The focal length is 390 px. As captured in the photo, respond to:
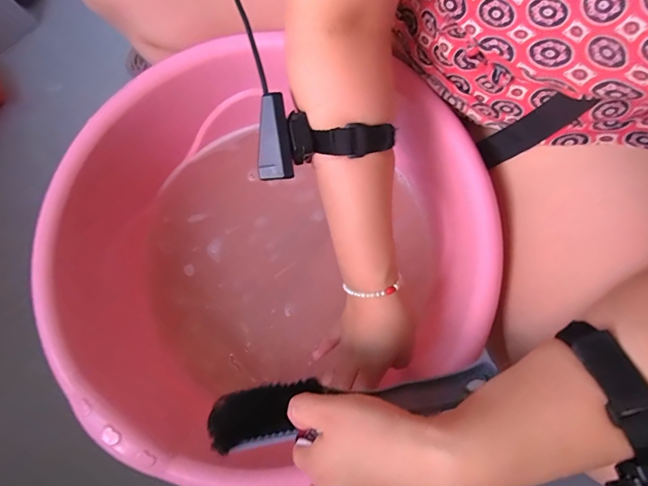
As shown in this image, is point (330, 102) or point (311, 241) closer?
point (330, 102)

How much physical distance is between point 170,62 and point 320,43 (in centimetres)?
23.1

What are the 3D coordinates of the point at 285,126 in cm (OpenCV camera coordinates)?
(-3.1, -9.5, 32.0)

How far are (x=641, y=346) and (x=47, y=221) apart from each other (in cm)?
50.5

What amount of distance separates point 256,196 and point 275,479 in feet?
1.083

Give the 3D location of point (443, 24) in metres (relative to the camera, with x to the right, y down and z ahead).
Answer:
(0.106, -0.194, 0.341)

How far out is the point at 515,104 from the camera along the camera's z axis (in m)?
0.350

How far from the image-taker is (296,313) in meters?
0.484

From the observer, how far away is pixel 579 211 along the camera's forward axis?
0.344 metres

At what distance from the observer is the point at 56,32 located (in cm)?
108.9

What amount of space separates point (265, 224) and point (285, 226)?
27 mm

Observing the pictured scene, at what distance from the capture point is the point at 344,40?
0.292 m

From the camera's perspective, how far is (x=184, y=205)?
53.1 cm

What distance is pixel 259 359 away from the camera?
47.2 centimetres

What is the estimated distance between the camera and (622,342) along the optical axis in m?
0.224

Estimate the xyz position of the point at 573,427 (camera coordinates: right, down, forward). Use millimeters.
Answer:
(142, 105, 218)

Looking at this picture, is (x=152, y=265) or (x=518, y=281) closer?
(x=518, y=281)

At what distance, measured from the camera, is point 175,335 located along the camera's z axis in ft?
1.560

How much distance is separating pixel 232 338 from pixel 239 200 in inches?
7.08

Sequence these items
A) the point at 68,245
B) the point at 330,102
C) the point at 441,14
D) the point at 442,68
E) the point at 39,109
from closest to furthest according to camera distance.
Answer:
1. the point at 330,102
2. the point at 441,14
3. the point at 442,68
4. the point at 68,245
5. the point at 39,109

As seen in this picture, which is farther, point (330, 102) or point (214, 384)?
point (214, 384)

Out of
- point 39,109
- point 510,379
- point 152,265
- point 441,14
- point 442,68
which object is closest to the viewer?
point 510,379

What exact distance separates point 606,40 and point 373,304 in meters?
0.267
